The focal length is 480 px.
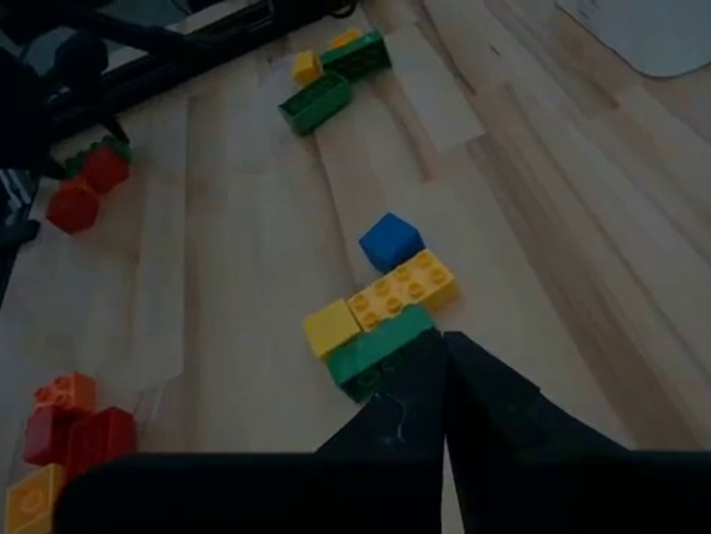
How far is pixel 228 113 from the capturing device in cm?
53.7

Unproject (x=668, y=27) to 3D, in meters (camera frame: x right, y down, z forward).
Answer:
(0.237, -0.181, 0.341)

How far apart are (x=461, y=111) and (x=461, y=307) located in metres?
0.191

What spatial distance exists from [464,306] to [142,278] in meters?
0.282

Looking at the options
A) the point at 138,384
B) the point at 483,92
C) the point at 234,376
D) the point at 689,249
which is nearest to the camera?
the point at 689,249

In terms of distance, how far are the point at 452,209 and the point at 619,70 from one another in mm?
182

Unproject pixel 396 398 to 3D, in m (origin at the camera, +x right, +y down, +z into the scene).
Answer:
(0.006, 0.020, 0.073)

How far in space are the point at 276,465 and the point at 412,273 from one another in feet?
0.882

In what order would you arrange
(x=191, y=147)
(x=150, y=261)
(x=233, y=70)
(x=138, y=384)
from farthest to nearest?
(x=233, y=70), (x=191, y=147), (x=150, y=261), (x=138, y=384)

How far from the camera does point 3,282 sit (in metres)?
0.500

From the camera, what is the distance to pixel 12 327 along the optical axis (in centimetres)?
45.5

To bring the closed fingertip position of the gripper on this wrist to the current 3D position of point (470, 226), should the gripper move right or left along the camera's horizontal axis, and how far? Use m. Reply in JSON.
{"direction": "right", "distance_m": 0.060}

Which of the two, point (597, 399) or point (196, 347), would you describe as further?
point (196, 347)

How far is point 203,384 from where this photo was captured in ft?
1.113

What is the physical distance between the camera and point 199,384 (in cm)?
34.1

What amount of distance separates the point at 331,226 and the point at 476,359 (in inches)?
11.82

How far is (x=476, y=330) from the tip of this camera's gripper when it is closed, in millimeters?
188

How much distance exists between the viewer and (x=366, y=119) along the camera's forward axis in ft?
1.455

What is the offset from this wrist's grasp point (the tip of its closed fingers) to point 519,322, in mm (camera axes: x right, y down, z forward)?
(77, 14, 171)

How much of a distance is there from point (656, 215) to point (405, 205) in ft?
0.563

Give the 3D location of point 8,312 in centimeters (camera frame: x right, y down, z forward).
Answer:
(-31.9, 4.2, 47.1)

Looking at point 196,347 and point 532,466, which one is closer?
point 532,466

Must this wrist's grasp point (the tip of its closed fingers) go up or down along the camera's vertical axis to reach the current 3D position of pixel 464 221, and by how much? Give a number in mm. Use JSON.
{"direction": "up", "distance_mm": 51}

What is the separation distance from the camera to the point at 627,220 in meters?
0.290

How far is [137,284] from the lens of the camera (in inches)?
16.80

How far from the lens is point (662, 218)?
282 mm

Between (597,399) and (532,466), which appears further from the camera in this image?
(597,399)
